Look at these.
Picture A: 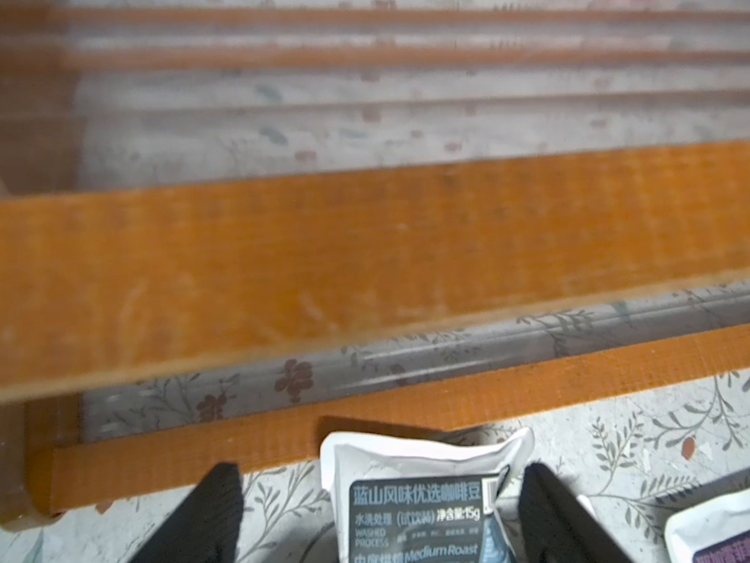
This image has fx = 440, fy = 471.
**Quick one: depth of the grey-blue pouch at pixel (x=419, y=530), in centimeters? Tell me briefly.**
Somewhere near 17 centimeters.

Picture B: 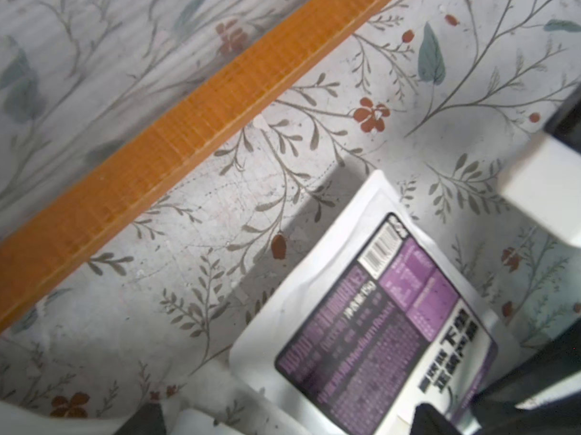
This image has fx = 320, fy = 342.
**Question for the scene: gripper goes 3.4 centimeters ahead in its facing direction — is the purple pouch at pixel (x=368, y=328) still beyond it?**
Yes.

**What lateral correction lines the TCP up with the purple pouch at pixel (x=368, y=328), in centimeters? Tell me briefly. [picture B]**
4 centimeters right, roughly.

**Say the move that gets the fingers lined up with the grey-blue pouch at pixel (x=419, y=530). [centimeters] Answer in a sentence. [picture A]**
The offset is 2 centimeters right and 9 centimeters down.

